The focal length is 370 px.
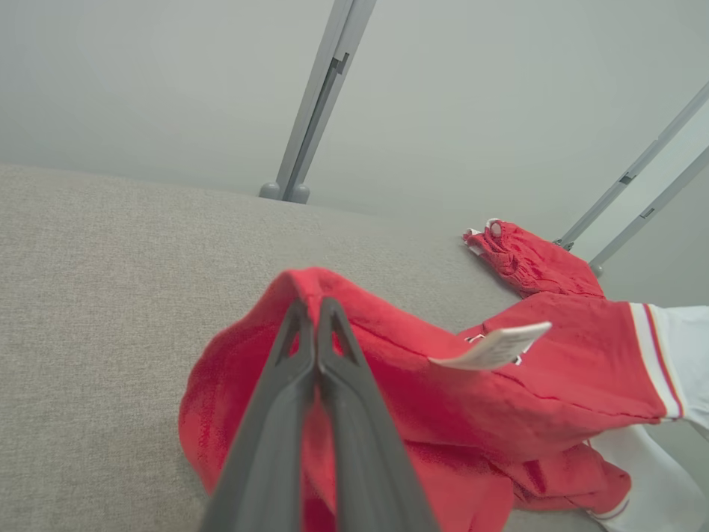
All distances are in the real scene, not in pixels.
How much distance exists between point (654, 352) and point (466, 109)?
668 mm

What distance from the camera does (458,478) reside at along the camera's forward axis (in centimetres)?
22.6

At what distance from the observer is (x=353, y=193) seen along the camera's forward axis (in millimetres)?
851

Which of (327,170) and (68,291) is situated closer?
(68,291)

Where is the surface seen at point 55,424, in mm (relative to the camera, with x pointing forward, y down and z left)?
(171, 83, 155)

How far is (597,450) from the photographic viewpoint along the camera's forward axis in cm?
27.6

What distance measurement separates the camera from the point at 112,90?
0.52m

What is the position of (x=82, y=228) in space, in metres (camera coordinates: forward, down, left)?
(0.281, -0.031, 0.223)

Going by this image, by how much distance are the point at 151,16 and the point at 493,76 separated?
2.067ft

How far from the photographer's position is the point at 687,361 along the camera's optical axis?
10.14 inches

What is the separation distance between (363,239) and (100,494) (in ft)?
1.15

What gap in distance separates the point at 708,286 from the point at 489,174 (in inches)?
23.94

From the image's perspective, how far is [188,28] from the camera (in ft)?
1.69

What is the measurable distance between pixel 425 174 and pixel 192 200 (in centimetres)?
62.1

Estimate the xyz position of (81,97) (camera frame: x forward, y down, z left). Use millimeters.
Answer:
(512, -252, 404)

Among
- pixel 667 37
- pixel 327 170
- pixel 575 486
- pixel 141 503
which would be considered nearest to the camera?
pixel 141 503

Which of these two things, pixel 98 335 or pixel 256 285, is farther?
pixel 256 285

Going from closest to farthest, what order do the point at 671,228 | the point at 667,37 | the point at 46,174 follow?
the point at 46,174
the point at 667,37
the point at 671,228

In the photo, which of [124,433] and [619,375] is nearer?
[124,433]

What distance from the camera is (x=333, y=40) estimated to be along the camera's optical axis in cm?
61.1

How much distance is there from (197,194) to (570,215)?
1.18 metres

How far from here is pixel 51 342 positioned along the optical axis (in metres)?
0.20

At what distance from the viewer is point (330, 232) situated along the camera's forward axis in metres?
0.43
